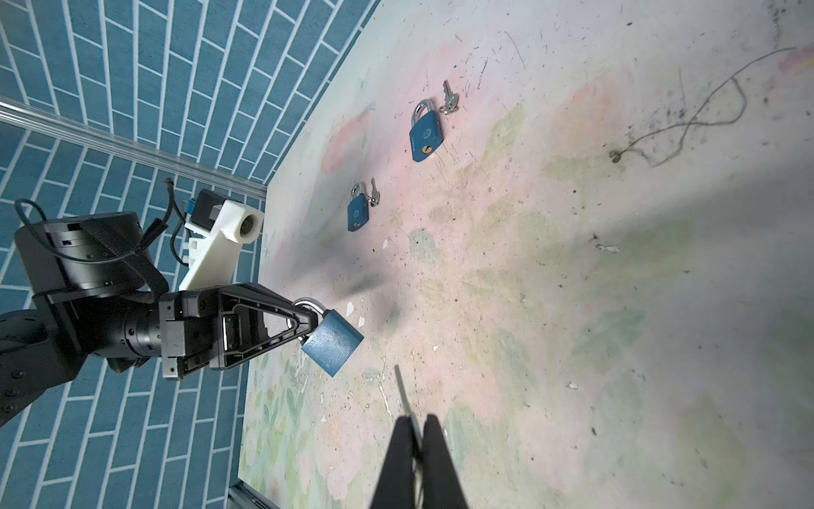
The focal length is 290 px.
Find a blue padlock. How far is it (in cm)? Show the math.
Pixel: (334, 342)
Opposite edges: (303, 350), (337, 313)
Span in the image = √((337 − 303)² + (350 − 313)²) = 50 px
Physical span ≈ 4.0 cm
Depth = focal length × physical span / span in the image = 290 × 4.0 / 50 = 23.2 cm
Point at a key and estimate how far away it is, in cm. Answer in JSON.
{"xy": [402, 390], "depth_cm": 27.9}
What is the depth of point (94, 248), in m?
0.220
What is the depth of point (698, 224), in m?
0.142
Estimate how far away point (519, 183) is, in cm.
22.1
